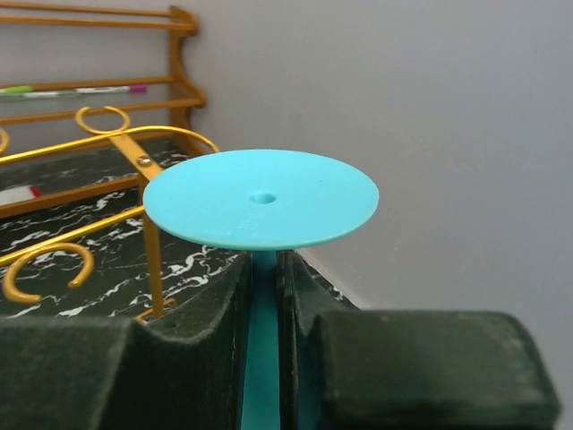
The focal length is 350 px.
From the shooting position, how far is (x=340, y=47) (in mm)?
489

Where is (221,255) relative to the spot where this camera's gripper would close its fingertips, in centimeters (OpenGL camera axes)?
(-10.7, -4.9, -46.8)

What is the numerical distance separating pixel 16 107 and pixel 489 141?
2.465 ft

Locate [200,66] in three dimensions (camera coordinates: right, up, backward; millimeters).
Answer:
(-183, 319, -738)

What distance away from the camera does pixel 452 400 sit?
2.9cm

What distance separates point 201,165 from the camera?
0.131 m

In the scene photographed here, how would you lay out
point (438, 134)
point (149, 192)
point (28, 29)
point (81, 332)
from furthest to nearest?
point (28, 29) > point (438, 134) > point (149, 192) > point (81, 332)

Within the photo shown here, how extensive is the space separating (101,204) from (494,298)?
2.174 ft

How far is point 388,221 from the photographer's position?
0.523 m

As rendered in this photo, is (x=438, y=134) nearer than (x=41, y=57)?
Yes

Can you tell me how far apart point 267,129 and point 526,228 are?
17.25 inches

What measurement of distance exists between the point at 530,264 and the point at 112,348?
0.477 m

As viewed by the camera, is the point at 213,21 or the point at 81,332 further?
the point at 213,21

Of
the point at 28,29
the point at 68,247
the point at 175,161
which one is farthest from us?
the point at 175,161

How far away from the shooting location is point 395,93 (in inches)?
17.86

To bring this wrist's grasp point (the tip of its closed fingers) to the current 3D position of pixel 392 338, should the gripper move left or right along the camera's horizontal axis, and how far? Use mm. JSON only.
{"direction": "right", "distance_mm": 18}

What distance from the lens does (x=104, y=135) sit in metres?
0.240

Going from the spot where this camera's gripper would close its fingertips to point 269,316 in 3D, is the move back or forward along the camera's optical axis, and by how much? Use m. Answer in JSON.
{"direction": "back", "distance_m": 0.026}

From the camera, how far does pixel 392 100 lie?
45.9 cm

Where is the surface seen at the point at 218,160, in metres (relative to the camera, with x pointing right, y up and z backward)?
(-0.026, 0.022, -0.135)

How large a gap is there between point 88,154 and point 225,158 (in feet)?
2.502

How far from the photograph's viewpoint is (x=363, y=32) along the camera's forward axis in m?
0.456

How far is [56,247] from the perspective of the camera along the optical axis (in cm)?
16.7

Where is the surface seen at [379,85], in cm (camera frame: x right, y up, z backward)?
(12.2, 17.6, -46.5)

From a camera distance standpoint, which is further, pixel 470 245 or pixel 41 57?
pixel 41 57

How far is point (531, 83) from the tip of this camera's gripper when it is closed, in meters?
0.354

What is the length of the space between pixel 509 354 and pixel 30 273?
2.100 feet
